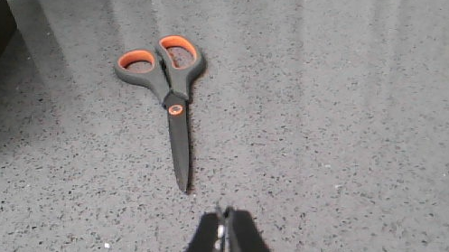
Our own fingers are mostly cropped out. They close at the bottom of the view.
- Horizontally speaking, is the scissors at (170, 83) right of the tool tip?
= no
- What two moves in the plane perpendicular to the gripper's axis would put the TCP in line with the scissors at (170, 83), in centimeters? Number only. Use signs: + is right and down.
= [-4.5, 3.0]
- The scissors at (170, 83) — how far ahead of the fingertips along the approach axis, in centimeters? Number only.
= 26.7
